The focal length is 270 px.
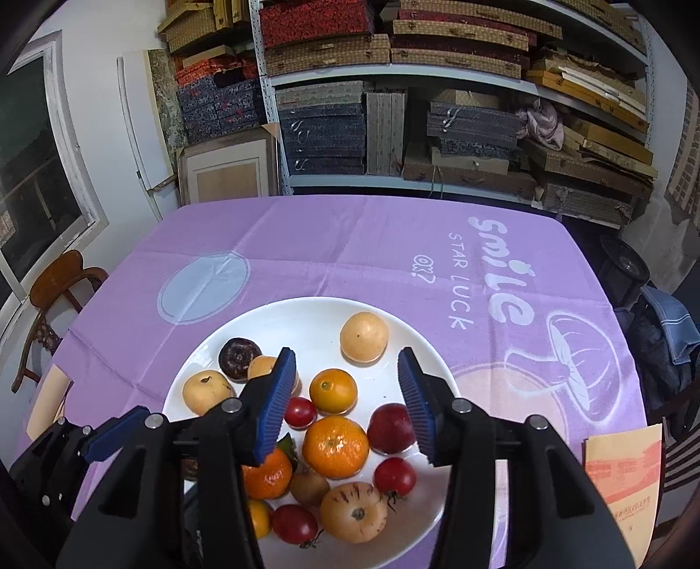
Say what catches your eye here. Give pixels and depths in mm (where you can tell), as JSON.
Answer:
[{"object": "wooden chair", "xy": [57, 279]}, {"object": "paper packet", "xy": [621, 473]}, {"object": "red plum", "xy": [390, 428], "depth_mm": 166}, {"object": "purple cloth", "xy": [350, 245], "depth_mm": 399}, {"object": "plate", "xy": [306, 315], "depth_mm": 269}, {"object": "mandarin", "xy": [336, 447], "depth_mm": 156}]

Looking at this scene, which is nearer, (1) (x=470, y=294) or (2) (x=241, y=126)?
(1) (x=470, y=294)

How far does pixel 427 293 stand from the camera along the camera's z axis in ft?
1.03

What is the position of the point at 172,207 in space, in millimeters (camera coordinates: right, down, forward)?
(-1013, -472, 1290)

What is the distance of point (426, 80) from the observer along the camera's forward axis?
0.88 meters

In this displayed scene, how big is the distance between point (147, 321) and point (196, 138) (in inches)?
54.82

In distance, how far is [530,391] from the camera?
206 mm

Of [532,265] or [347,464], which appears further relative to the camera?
[532,265]

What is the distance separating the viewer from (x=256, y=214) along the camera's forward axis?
509 mm

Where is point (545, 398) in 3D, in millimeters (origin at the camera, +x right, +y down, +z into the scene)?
(200, 111, 197)

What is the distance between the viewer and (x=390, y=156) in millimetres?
1092

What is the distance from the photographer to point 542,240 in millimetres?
378

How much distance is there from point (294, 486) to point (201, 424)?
131mm

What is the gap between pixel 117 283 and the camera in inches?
15.83

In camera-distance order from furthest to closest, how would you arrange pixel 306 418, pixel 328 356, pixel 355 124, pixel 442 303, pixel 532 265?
pixel 355 124 > pixel 532 265 > pixel 442 303 > pixel 328 356 > pixel 306 418

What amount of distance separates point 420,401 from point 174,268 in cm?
47.0

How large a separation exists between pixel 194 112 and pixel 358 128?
0.96m

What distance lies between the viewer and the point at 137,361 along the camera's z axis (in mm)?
270
